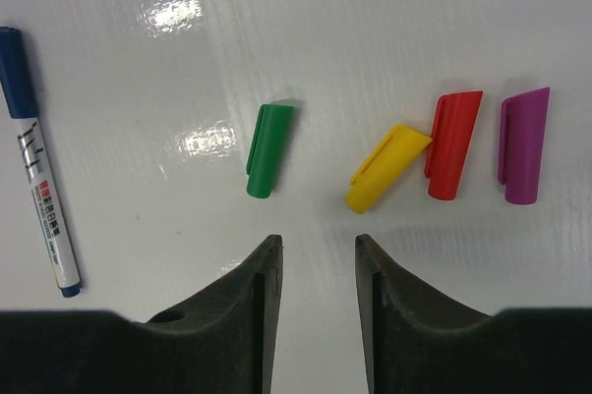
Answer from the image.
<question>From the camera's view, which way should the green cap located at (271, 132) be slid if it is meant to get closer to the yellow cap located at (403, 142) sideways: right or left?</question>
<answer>right</answer>
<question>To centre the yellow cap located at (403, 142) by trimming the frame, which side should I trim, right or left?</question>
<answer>left</answer>
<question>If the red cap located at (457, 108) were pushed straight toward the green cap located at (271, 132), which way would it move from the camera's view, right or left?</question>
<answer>left</answer>
